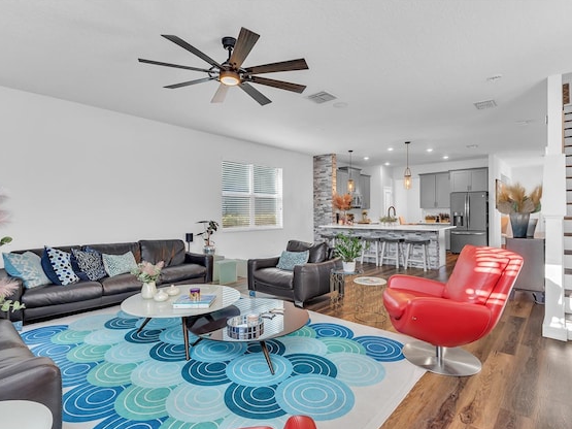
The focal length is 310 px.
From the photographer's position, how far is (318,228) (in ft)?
27.3

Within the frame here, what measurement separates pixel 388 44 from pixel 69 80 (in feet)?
11.7

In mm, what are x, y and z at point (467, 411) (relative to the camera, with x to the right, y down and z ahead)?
(1160, 1260, 1986)

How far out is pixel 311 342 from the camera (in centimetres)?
299

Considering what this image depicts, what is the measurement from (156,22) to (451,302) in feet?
10.5

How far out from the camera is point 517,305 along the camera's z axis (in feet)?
13.6

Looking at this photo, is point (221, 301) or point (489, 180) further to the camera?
point (489, 180)

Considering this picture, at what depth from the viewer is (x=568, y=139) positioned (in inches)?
177

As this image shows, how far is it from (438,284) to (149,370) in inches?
105

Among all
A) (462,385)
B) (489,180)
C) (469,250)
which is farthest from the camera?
(489,180)

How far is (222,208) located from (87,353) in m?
3.74

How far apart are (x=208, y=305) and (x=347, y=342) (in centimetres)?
137

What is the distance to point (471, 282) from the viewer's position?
2.55 meters

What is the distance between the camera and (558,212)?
126 inches

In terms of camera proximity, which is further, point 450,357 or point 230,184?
point 230,184

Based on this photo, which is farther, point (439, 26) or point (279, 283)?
point (279, 283)

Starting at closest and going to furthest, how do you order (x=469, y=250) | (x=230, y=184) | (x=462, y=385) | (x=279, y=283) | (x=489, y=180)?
(x=462, y=385) < (x=469, y=250) < (x=279, y=283) < (x=230, y=184) < (x=489, y=180)

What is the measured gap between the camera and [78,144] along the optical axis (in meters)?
4.52

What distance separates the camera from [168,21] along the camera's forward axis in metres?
2.54

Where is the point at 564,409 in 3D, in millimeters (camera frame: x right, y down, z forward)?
(1787, 1253, 1984)

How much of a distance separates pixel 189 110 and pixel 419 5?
346 centimetres

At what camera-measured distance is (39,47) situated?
9.79ft

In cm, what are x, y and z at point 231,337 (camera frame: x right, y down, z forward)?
(-43, 97, 248)
